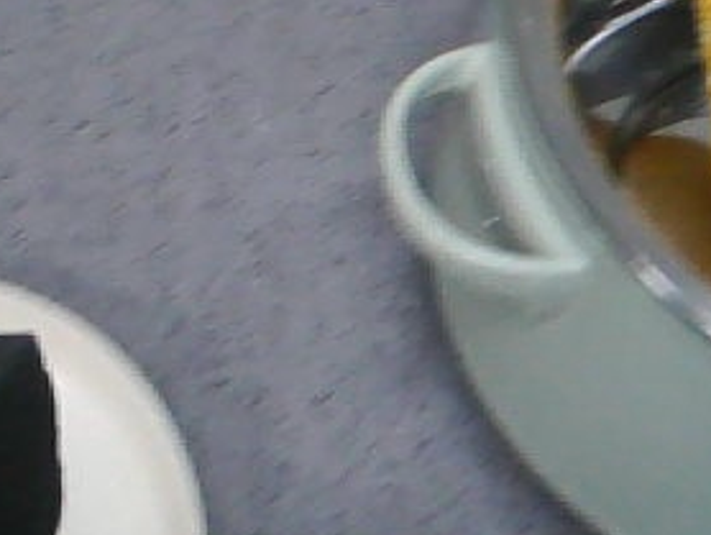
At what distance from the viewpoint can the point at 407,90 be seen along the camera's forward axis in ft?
1.068

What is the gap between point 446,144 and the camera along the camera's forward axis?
35.7 centimetres

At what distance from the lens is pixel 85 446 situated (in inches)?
15.25

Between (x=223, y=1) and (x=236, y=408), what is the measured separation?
16.9 cm

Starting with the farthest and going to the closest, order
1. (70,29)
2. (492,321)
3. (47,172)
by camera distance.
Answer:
1. (70,29)
2. (47,172)
3. (492,321)

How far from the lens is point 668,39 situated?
435 millimetres

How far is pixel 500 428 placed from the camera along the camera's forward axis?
16.29 inches

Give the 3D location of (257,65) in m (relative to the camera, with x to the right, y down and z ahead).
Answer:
(-0.037, -0.076, 0.477)

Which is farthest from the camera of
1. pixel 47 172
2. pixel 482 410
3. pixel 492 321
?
pixel 47 172

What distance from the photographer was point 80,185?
0.444 m

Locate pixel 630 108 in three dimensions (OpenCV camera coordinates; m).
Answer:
(0.096, -0.054, 0.432)

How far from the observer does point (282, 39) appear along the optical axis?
0.485 m

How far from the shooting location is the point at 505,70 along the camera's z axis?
0.325 metres

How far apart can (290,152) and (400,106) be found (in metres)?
0.139

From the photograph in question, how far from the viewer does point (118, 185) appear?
44.5 cm

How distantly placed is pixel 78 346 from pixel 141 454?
3.8 cm

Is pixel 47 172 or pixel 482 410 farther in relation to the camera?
pixel 47 172

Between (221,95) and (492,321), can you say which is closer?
(492,321)

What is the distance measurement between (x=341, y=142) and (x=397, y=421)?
108 millimetres

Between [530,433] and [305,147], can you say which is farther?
[305,147]

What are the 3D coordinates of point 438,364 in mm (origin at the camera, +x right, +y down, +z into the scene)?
(28, 32, 422)

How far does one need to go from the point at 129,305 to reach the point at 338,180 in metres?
0.085

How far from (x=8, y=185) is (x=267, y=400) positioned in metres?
0.118
